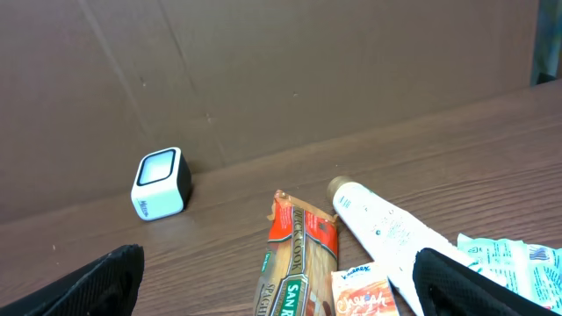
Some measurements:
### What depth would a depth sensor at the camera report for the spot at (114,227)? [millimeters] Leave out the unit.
546

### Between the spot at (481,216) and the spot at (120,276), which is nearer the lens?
spot at (120,276)

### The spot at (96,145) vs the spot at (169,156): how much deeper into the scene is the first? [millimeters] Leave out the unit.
88

